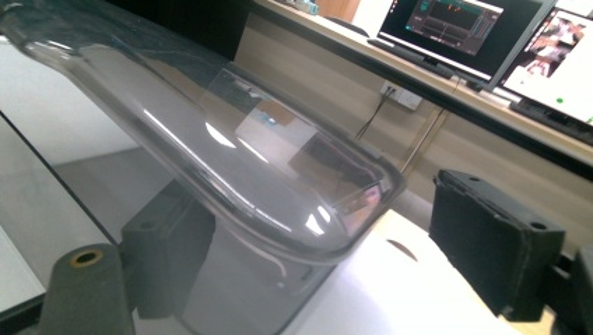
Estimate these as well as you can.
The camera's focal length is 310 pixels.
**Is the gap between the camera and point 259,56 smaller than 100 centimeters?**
no

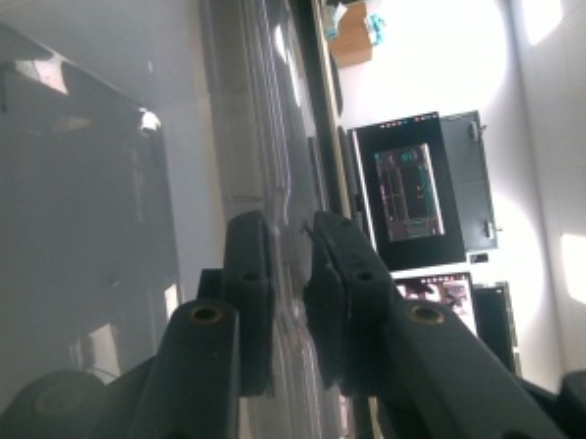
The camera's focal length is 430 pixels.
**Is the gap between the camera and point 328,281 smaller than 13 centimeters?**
yes

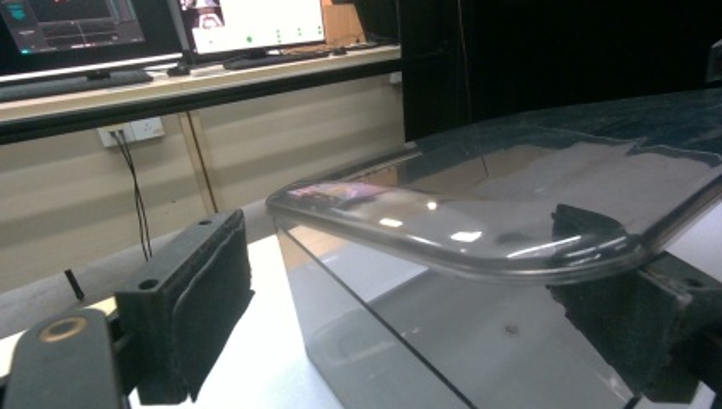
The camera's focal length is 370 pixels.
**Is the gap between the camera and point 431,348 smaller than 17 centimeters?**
no

